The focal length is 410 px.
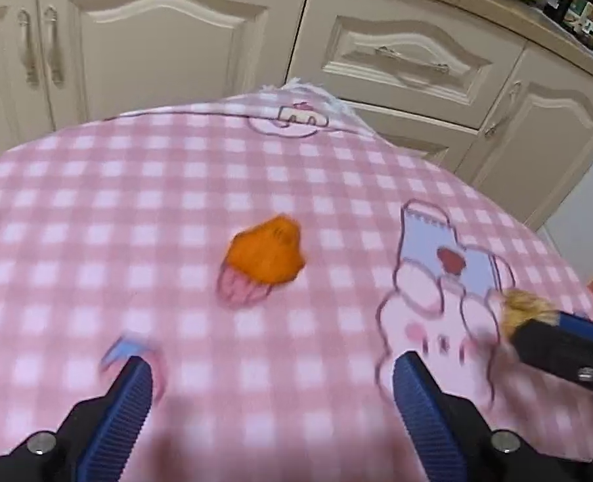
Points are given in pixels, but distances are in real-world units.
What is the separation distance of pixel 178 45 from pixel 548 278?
1.865 ft

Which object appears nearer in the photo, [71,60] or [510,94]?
[71,60]

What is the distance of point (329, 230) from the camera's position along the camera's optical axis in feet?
0.73

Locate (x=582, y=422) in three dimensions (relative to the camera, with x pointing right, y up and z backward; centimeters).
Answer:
(17.2, -10.4, -17.7)

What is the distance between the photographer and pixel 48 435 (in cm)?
6.8

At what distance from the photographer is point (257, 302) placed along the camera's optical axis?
0.18 m

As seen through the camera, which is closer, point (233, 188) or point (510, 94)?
point (233, 188)

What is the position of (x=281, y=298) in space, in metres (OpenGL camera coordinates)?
(-0.007, -0.027, -0.187)

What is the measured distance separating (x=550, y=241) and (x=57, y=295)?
117.6 centimetres

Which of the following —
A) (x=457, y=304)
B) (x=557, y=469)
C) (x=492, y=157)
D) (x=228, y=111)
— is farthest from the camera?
(x=492, y=157)

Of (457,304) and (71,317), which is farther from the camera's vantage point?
(457,304)

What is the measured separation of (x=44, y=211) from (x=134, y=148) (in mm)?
69

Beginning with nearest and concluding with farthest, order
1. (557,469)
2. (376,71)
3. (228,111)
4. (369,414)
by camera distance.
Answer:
(557,469) → (369,414) → (228,111) → (376,71)

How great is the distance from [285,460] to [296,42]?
586 millimetres

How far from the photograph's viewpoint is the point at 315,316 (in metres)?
0.18

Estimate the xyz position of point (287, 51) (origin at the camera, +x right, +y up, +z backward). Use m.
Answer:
(-0.011, 0.296, -0.585)

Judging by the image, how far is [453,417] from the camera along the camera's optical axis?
8.4 centimetres

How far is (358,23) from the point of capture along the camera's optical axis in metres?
0.56

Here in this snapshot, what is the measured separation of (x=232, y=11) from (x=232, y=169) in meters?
0.41

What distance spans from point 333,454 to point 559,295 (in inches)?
7.77

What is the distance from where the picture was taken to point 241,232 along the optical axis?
0.21 meters

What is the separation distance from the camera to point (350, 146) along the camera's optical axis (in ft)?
0.90

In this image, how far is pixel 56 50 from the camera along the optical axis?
0.51m
